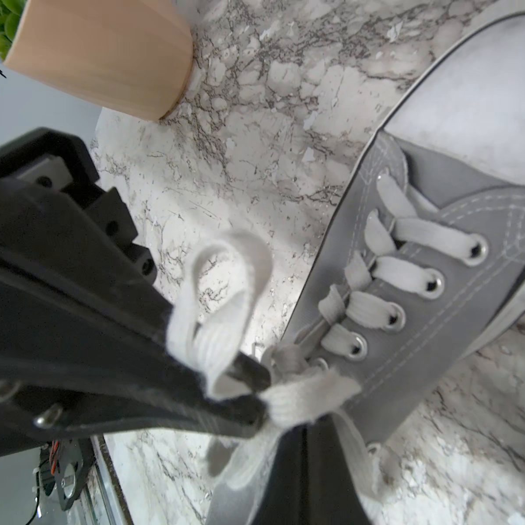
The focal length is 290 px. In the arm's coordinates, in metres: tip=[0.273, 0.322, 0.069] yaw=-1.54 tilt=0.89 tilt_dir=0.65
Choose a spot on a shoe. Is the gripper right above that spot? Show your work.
Shoe: pixel (486, 172)
Going straight down, the gripper lands at: (376, 395)
Offset right in the picture ≈ 0.057 m
Offset up in the picture ≈ 0.075 m
Picture right, in the arm's axes = (cos(yaw), sin(yaw)) = (cos(-1.54), sin(-1.54)) = (0.031, -1.000)
Picture up, in the arm's axes = (-sin(yaw), cos(yaw)) = (1.000, 0.031)
Move = offset right * picture right + offset up * picture up = 0.057 * (0.031, -1.000) + 0.075 * (1.000, 0.031) = (0.077, -0.055) m
Target = tip + move = (0.273, 0.322) + (0.077, -0.055) = (0.350, 0.267) m
Length of the move = sqrt(0.077^2 + (-0.055)^2) = 0.095 m
Lined up (within 0.02 m)? 0.095 >= 0.02, so no
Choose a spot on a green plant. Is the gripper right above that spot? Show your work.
Green plant: pixel (7, 19)
Going straight down, the gripper lands at: (376, 395)
Offset right in the picture ≈ -0.242 m
Offset up in the picture ≈ 0.253 m
Picture right, in the arm's axes = (cos(yaw), sin(yaw)) = (cos(-1.54), sin(-1.54)) = (0.031, -1.000)
Picture up, in the arm's axes = (-sin(yaw), cos(yaw)) = (1.000, 0.031)
Move = offset right * picture right + offset up * picture up = -0.242 * (0.031, -1.000) + 0.253 * (1.000, 0.031) = (0.245, 0.250) m
Target = tip + move = (0.273, 0.322) + (0.245, 0.250) = (0.518, 0.572) m
Length of the move = sqrt(0.245^2 + 0.250^2) = 0.350 m
Lined up (within 0.02 m)? 0.350 >= 0.02, so no
